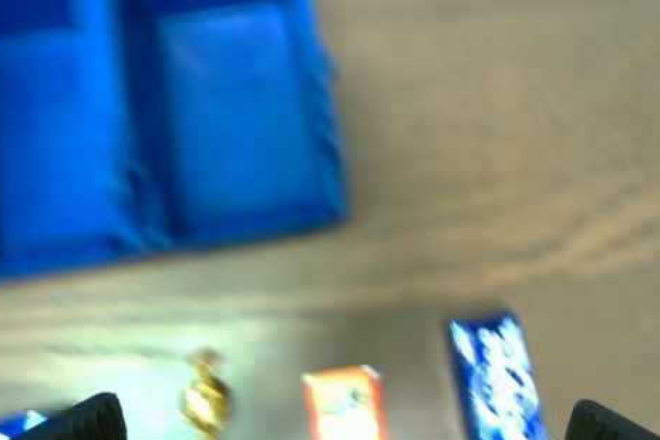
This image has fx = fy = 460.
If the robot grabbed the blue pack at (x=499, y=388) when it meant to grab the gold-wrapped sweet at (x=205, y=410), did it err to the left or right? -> Right.
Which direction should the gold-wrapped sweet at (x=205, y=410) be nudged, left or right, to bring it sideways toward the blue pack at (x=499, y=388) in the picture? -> Right.
